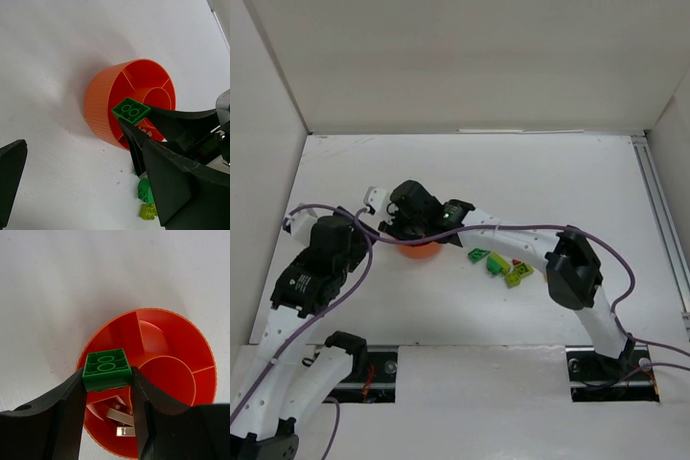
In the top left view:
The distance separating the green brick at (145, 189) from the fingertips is 34.5 centimetres.
